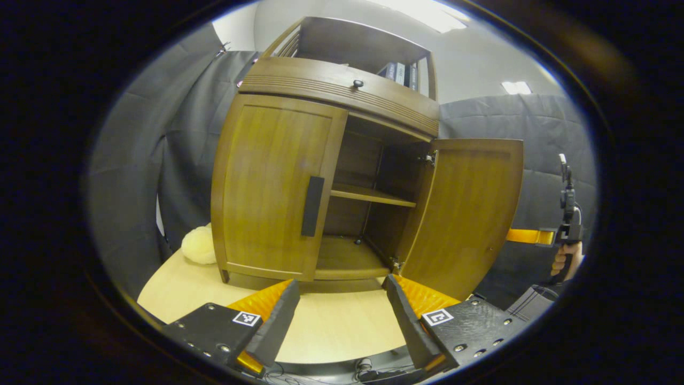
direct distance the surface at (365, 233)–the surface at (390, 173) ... 38.5 centimeters
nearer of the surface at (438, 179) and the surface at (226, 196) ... The surface at (226, 196)
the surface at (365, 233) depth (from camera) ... 87.8 centimeters
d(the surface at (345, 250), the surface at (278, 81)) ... 75.2 centimeters
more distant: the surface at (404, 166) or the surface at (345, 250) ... The surface at (345, 250)
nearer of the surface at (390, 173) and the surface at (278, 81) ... The surface at (278, 81)
